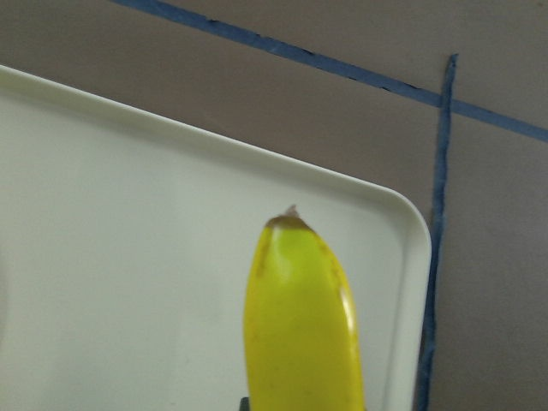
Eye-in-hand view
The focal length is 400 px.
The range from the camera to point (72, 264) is eight inches.
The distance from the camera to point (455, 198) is ten inches.
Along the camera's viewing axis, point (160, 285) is eight inches out.
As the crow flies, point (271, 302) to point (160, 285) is four inches.
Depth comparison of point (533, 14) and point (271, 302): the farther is point (533, 14).
